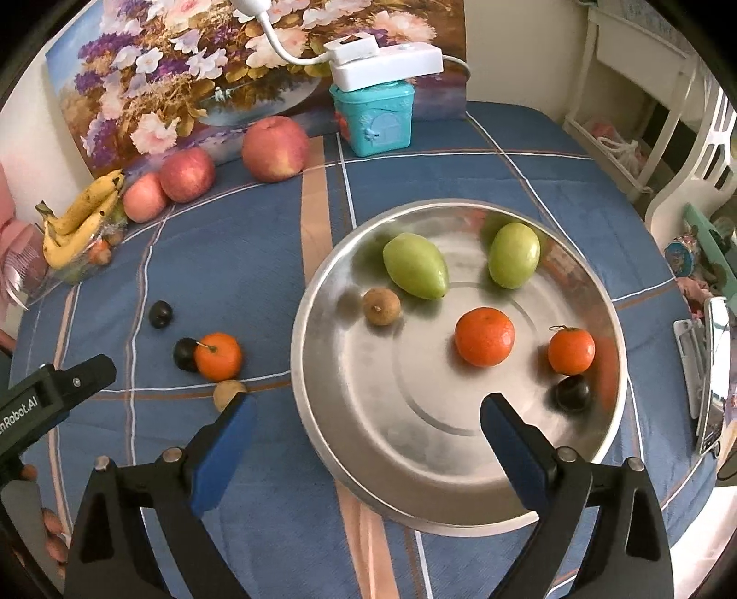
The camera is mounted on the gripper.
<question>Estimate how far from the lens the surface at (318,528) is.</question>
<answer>0.140 m</answer>
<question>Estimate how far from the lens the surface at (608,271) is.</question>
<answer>0.194 m</answer>
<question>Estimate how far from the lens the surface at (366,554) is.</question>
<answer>0.130 m</answer>
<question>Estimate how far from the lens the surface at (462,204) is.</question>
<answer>0.196 m</answer>
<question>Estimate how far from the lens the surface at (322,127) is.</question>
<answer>0.303 m</answer>
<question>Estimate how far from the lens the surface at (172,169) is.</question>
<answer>0.243 m</answer>
